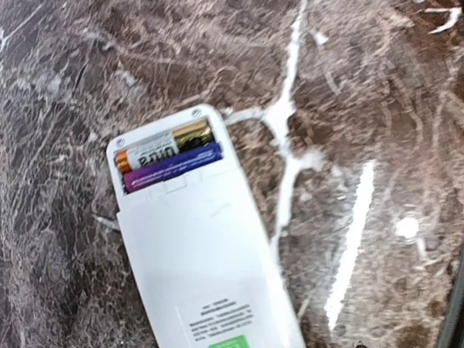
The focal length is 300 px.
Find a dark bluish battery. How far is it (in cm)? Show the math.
Pixel: (195, 158)
Endpoints: (125, 184), (220, 149)
Apparent size = sqrt((220 - 125)**2 + (184 - 149)**2) = 101 px
Real size ~ 4.3 cm
Depth = focal length * real size / apparent size = 300 * 4.3 / 101 = 12.8 cm
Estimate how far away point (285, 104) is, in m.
0.136
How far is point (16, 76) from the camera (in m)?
0.154
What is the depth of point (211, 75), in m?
0.142
